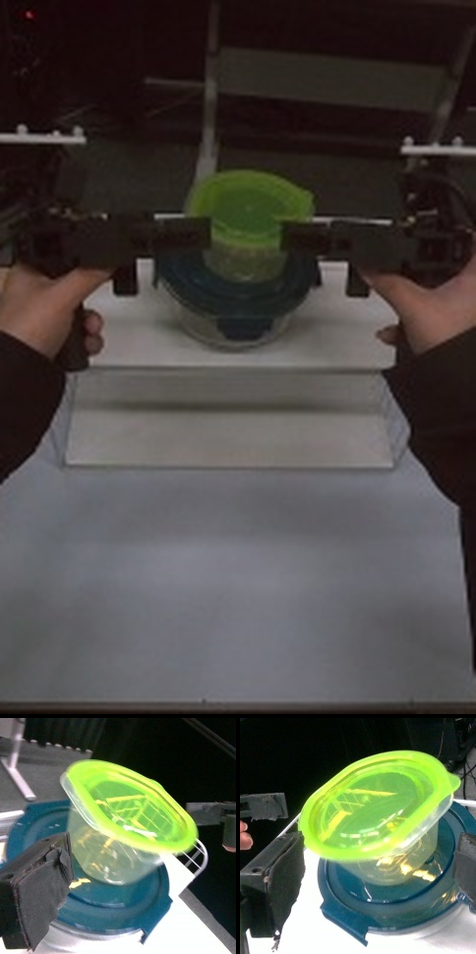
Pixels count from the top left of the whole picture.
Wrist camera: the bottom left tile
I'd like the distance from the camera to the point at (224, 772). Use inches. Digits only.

41.1

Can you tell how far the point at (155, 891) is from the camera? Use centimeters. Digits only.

19.6

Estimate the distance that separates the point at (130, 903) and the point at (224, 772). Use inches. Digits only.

43.2

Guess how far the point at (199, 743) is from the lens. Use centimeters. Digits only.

110.1

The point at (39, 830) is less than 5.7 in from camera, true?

no

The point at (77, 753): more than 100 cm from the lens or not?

yes

